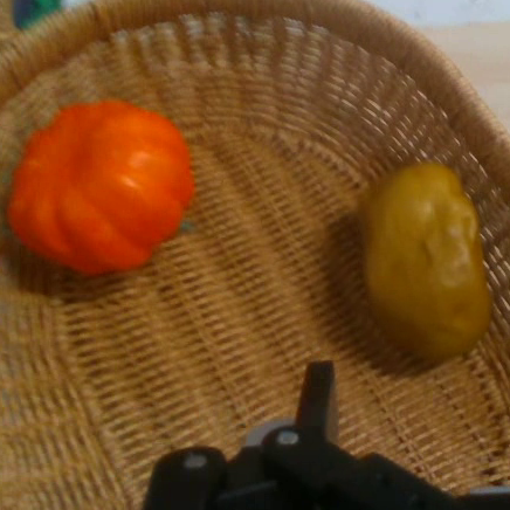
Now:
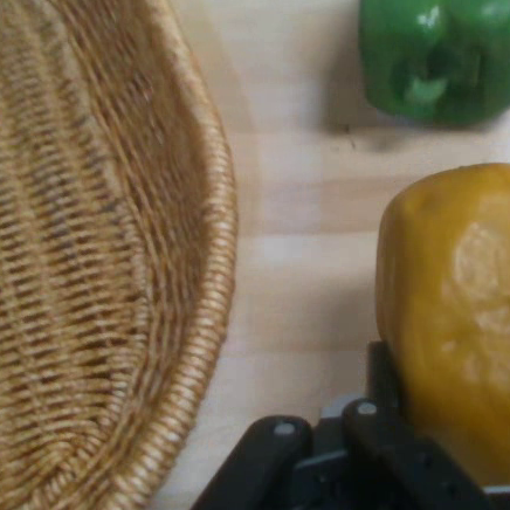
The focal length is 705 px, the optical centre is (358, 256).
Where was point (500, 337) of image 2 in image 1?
out of view
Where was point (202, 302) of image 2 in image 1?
out of view
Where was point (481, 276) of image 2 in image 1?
out of view
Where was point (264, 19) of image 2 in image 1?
out of view
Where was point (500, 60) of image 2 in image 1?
out of view
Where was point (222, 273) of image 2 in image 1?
out of view
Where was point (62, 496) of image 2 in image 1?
out of view
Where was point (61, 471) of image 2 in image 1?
out of view
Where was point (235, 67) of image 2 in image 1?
out of view
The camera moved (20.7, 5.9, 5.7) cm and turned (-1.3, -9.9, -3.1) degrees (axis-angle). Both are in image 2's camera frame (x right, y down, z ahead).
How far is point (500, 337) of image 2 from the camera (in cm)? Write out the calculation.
Same point in image 1: out of view, so can't triangulate
Depth ≈ 15.2 cm
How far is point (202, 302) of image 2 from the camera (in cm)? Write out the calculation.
Same point in image 1: out of view, so can't triangulate
Depth ≈ 19.6 cm
